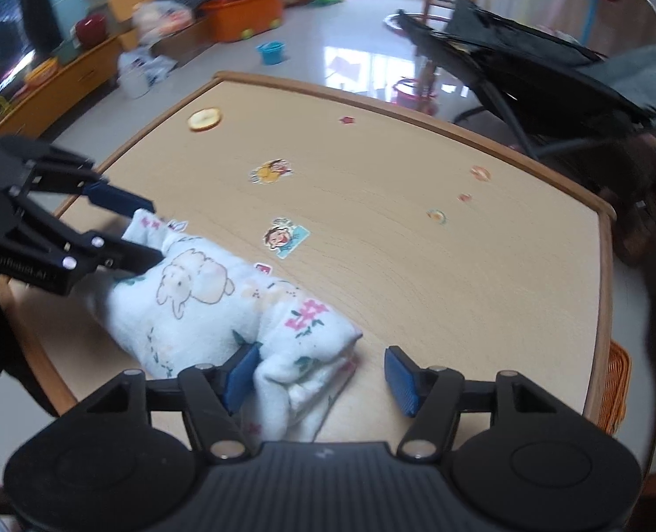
Input: what depth is point x=135, y=117 at
Tell me briefly.
Output: I'd say 121.9 cm.
Input: Give the depth of point x=203, y=193 relative to the camera. Tell me briefly.
Output: Around 24.9 cm.
Input: How far apart are point x=203, y=193 and point x=276, y=204 in real space, point to point? Tell me briefly.
Output: ~6.5 cm
